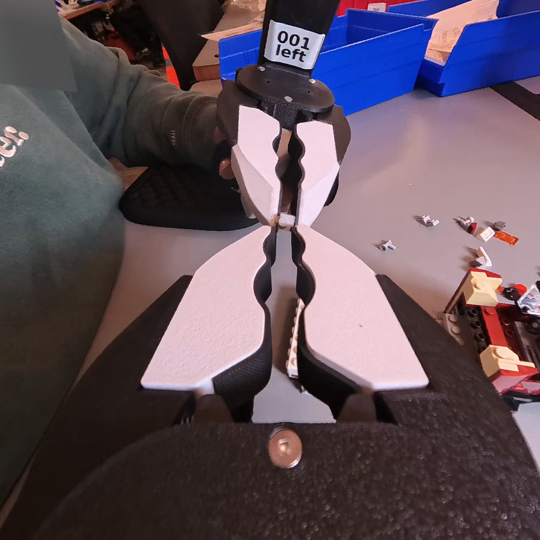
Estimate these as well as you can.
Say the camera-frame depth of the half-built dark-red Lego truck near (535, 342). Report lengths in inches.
6.3
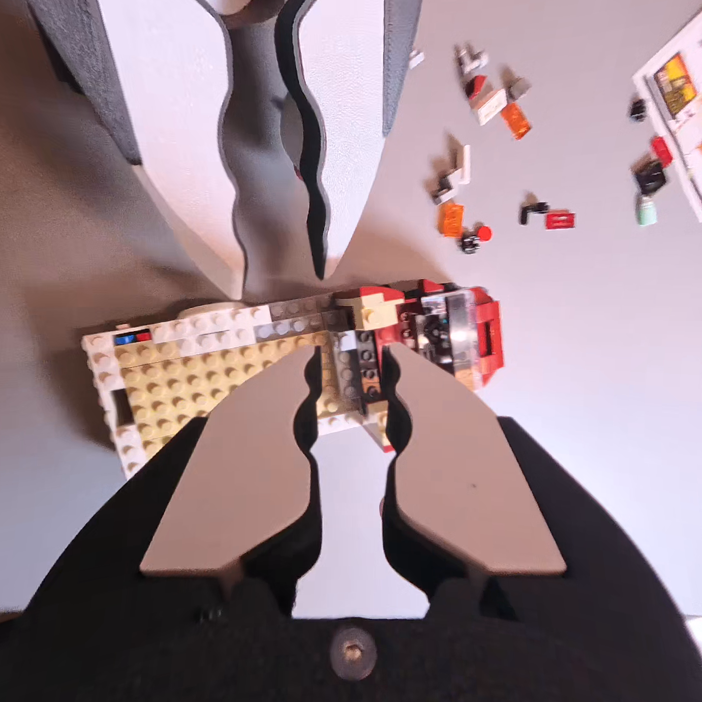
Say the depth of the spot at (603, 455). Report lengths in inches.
10.1
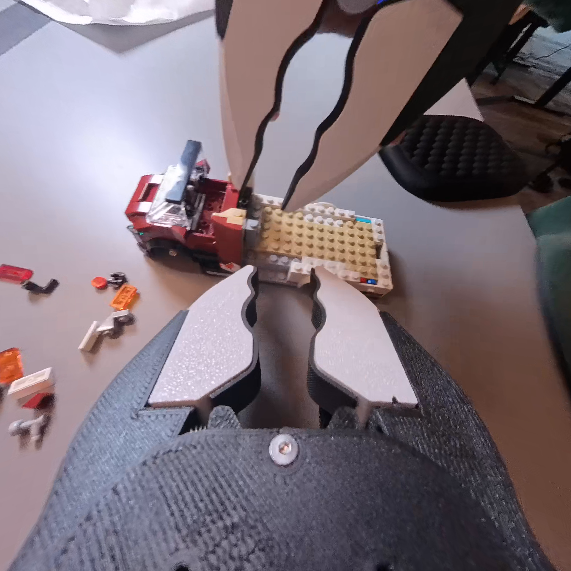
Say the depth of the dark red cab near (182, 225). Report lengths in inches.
5.4
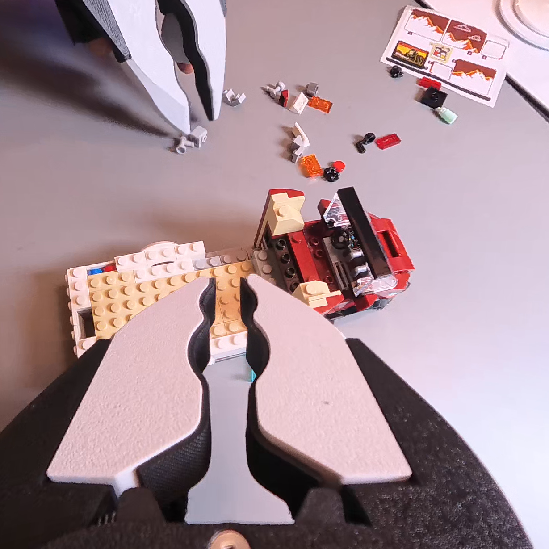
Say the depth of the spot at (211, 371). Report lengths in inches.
7.6
